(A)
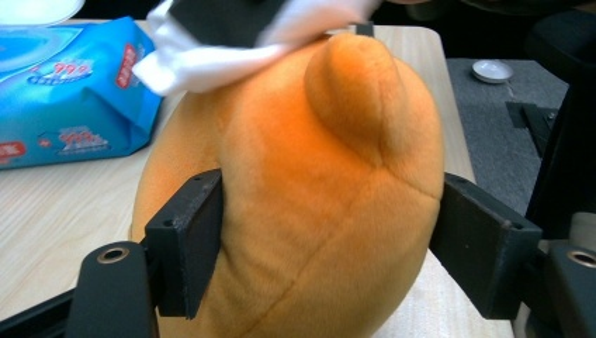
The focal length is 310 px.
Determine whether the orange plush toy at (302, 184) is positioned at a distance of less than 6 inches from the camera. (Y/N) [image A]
Y
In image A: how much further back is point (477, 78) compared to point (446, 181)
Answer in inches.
Point (477, 78) sits 54.6 inches further back.
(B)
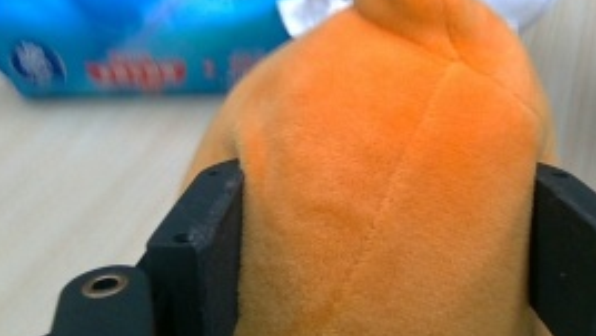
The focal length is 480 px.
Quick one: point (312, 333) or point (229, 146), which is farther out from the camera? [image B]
It's point (229, 146).
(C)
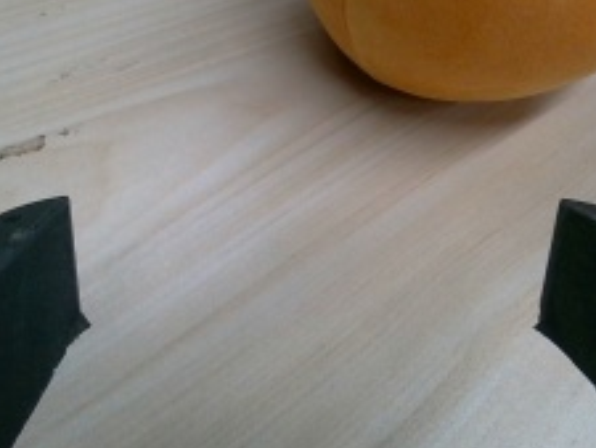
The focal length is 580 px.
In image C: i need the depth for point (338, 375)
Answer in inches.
The camera is 5.5 inches from point (338, 375).
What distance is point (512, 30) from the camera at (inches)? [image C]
5.9 inches, roughly.
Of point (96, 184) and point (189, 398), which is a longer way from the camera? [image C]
Point (96, 184) is the more distant one.
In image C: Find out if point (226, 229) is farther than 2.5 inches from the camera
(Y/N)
Y
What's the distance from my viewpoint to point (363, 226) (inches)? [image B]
I'd estimate 3.2 inches.
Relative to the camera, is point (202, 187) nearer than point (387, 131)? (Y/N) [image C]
Y
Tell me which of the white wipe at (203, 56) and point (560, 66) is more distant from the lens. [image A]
It's point (560, 66).
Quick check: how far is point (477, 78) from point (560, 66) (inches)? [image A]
Best guess: 56.9 inches.
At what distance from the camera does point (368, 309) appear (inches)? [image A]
Somewhere near 3.0 inches.
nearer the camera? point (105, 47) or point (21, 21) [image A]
It's point (105, 47).
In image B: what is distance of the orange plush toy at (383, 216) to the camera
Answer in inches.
About 3.2 inches from the camera.
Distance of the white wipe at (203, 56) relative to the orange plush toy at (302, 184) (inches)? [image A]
Around 1.7 inches.
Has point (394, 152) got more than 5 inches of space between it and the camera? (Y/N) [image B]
N
